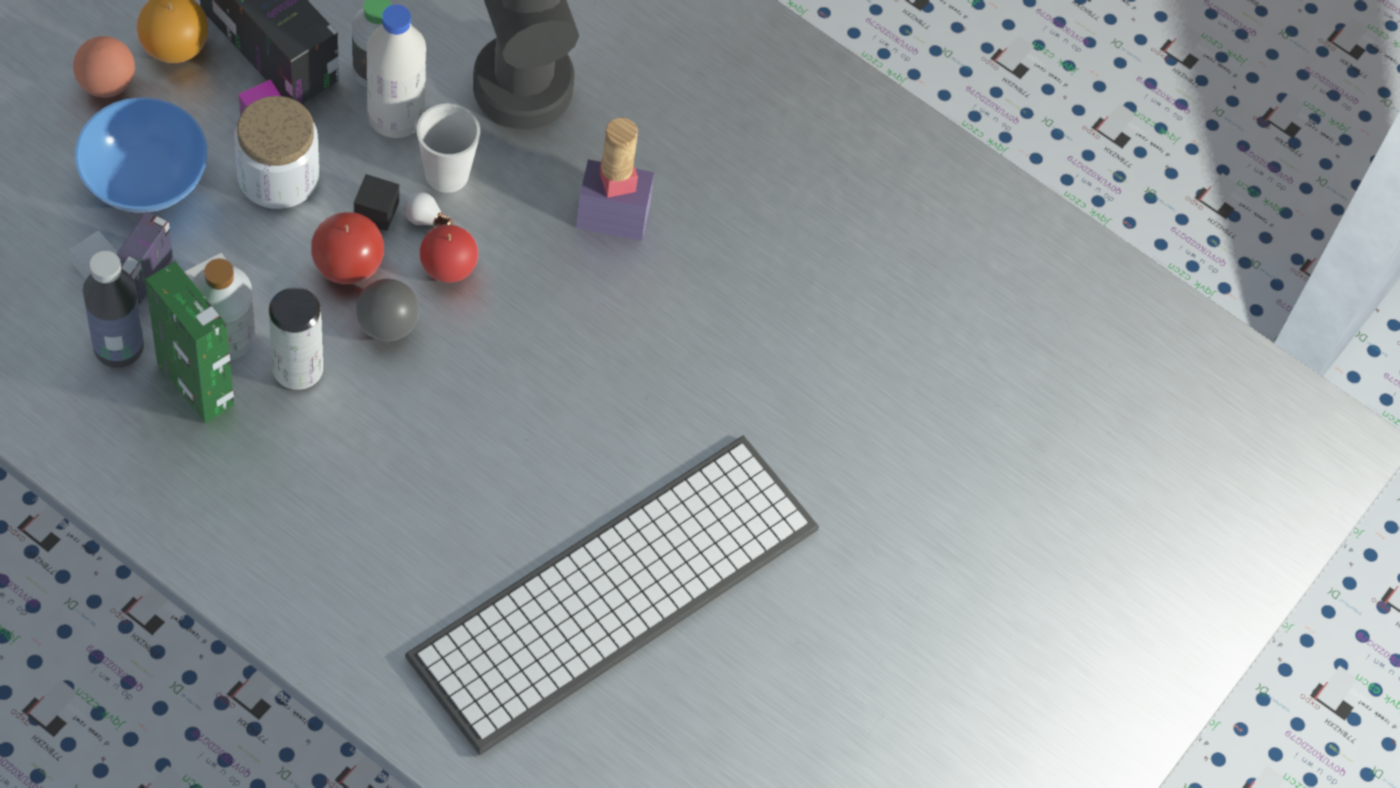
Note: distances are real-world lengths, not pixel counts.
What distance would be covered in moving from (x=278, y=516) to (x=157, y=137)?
1.556 feet

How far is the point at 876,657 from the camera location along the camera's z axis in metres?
3.117

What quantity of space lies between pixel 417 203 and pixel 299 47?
0.697 feet

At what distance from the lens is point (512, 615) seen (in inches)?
121.37

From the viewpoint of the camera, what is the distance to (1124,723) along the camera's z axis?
3.108 m

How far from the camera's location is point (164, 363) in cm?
317.1

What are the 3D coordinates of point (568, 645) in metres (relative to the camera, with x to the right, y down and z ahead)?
(-0.133, 0.255, 3.073)

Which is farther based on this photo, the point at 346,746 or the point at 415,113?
the point at 346,746

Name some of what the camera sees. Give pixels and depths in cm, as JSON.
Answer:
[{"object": "box", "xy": [146, 251], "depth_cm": 317.5}, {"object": "ball", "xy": [387, 309], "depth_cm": 318.1}]

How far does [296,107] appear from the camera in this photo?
324.2cm

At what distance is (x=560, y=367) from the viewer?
3240mm

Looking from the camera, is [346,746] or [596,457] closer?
[596,457]

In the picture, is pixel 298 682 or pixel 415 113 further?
pixel 415 113

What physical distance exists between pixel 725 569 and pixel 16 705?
4.232ft

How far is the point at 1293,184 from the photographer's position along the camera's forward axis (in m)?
4.561

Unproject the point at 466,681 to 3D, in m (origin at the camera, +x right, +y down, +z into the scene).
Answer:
(-0.234, 0.289, 3.045)

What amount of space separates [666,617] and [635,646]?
1.80 inches

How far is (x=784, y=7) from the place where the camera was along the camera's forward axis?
3483mm
